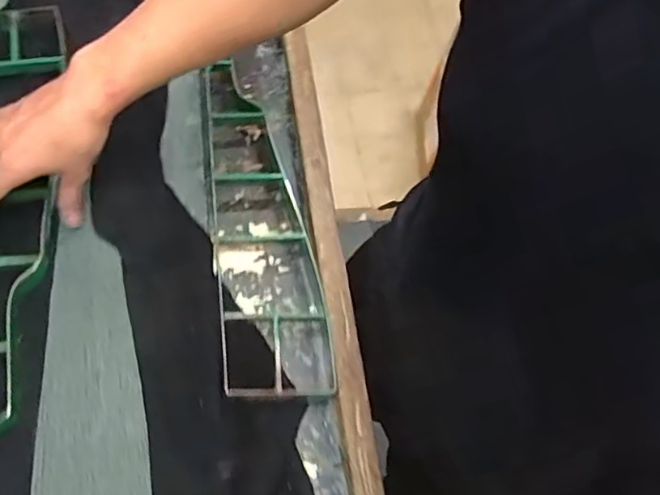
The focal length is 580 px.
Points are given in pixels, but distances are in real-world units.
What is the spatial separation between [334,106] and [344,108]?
0.035 metres

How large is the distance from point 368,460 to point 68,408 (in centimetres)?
26.8

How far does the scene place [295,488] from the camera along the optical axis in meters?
0.508

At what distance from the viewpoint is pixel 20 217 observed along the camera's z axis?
0.523m

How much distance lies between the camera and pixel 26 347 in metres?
0.497

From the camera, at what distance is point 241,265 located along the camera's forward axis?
0.609 meters

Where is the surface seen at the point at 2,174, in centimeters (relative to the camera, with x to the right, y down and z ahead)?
(-28.1, -6.3, 47.1)

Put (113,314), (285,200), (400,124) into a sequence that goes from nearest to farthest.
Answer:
(113,314) < (285,200) < (400,124)

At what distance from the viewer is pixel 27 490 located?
1.505 ft

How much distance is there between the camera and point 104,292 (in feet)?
1.742

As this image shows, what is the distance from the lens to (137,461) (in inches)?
19.24

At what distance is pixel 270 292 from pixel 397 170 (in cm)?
146.7

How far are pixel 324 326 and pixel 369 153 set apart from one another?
146.6 centimetres

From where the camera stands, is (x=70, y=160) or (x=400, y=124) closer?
(x=70, y=160)

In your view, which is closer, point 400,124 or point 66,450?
point 66,450

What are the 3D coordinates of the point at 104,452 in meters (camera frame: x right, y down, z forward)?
(-0.198, 0.180, 0.486)

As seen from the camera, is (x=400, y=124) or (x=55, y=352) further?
(x=400, y=124)

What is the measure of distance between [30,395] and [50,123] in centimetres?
23.9

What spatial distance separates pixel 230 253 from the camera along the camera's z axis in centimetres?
61.1

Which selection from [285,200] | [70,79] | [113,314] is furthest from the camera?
[285,200]

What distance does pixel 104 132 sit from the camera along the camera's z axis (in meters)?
0.492

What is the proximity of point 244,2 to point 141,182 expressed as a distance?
226 millimetres

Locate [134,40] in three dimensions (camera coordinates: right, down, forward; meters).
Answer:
(-0.159, -0.166, 0.461)
